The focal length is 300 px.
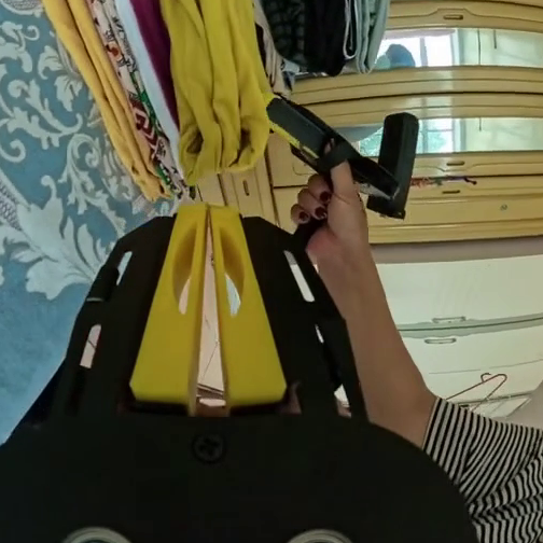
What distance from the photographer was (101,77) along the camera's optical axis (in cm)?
22.1

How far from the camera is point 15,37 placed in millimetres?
135

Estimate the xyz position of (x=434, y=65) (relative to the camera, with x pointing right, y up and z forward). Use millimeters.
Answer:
(909, 993, 1233)

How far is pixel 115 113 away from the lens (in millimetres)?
248

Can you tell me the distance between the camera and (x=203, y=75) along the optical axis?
23.9 cm

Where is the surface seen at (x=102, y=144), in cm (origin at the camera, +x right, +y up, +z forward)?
(-17.1, 12.7, 25.7)

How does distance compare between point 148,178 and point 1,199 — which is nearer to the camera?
point 1,199

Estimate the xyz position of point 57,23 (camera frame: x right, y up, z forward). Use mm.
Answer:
(-187, 223, 164)

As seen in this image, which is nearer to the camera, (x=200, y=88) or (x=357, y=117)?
(x=200, y=88)

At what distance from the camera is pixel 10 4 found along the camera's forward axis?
0.384ft

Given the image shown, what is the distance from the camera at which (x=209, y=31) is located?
21.7cm

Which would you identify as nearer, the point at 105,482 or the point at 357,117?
the point at 105,482

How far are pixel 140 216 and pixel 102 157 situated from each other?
84mm

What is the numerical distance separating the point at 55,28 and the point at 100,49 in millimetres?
51

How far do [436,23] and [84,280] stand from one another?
1739 mm

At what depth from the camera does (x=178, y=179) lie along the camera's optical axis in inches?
12.15

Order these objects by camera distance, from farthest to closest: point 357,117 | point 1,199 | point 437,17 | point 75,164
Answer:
1. point 357,117
2. point 437,17
3. point 75,164
4. point 1,199

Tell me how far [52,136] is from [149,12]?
155 mm

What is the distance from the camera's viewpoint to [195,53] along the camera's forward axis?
9.01 inches

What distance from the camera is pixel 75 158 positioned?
0.737ft

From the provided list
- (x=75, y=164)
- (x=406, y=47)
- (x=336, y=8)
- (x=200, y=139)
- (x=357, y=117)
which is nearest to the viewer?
(x=75, y=164)

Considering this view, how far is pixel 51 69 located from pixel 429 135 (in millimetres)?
1830

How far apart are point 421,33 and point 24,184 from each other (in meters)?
1.74
